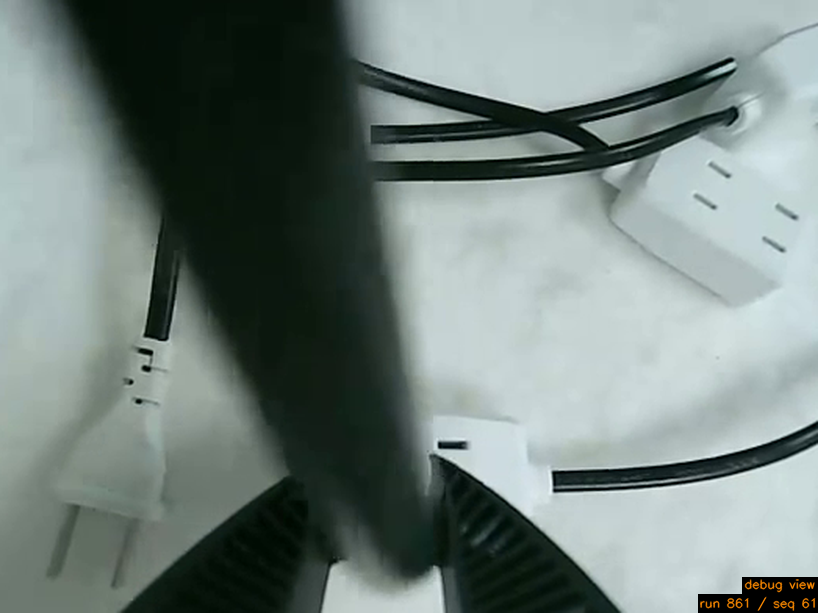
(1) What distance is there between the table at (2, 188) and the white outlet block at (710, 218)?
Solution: 183mm
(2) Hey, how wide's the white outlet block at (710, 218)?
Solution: 34mm
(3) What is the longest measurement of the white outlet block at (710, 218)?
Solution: 49mm
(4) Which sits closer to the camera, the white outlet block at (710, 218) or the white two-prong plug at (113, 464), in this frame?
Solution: The white two-prong plug
